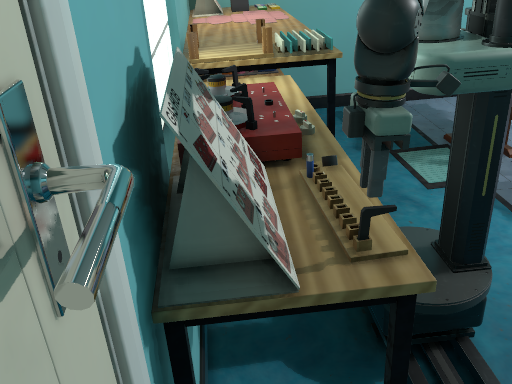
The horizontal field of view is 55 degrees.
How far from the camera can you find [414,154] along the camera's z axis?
2851mm

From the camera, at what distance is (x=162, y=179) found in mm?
948

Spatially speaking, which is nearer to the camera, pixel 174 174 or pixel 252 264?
pixel 252 264

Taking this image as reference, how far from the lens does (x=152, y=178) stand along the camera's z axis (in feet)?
2.674

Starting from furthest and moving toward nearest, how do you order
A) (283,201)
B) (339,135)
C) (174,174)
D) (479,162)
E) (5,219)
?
1. (339,135)
2. (479,162)
3. (174,174)
4. (283,201)
5. (5,219)

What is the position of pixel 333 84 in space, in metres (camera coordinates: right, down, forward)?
(0.292, -0.406, 1.845)

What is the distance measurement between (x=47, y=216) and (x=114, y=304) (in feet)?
0.496

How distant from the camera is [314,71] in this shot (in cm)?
365.1

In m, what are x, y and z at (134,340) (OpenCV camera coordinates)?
(-0.121, 0.148, 0.486)

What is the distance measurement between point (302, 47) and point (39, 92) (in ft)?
5.145

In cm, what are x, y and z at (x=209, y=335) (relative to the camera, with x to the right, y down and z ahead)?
(-15.4, 47.6, 162.3)

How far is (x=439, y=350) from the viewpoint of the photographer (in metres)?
1.471

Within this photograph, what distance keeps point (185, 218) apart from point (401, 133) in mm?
312

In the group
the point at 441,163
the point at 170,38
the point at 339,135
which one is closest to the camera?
the point at 170,38

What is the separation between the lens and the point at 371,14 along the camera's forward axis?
574 mm

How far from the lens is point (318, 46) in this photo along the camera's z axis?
1.777 metres

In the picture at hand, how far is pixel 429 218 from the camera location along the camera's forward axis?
2.210 meters

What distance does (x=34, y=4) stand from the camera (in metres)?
0.323

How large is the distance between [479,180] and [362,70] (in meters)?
0.870

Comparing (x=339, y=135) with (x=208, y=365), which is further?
(x=339, y=135)

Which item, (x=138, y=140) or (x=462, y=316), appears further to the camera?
(x=462, y=316)

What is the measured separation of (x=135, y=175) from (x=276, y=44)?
1.407 metres

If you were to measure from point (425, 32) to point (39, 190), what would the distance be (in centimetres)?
107.5
